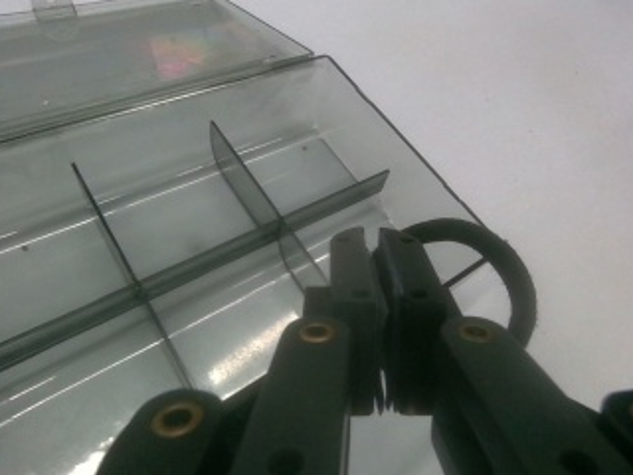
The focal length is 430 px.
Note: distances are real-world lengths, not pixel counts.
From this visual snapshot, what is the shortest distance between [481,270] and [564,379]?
6.1 centimetres

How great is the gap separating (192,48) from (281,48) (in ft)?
0.18

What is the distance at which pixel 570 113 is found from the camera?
0.30 meters

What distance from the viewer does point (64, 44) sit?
9.08 inches

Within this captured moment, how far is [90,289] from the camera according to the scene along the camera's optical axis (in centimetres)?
16.6

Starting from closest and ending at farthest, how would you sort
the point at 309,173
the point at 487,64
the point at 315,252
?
the point at 315,252 < the point at 309,173 < the point at 487,64

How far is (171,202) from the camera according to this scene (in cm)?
19.4

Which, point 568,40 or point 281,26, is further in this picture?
point 568,40

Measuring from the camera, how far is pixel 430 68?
0.29 m

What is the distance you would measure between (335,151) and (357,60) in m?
0.09

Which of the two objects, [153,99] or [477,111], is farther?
[477,111]

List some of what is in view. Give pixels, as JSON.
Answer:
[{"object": "black ring", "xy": [489, 272]}]

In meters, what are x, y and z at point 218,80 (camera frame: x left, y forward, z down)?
(0.041, 0.183, -0.067)

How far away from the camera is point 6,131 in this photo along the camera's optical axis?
148 millimetres

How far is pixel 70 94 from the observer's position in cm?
21.3

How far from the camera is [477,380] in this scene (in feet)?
0.19

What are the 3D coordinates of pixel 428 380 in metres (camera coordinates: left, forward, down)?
(-0.021, 0.079, 0.027)

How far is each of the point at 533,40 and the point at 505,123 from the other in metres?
0.12
